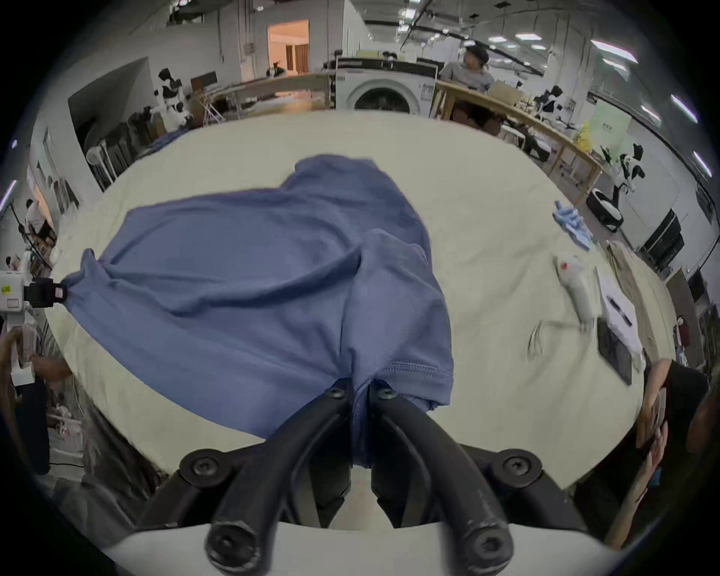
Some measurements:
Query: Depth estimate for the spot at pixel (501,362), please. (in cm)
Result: 18.2 cm
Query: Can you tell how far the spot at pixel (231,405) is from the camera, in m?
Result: 0.170 m
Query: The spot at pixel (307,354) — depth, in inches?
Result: 8.0 in
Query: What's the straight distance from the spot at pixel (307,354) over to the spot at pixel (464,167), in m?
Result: 0.509 m
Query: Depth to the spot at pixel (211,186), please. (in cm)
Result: 33.2 cm
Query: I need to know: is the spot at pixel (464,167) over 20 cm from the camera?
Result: Yep
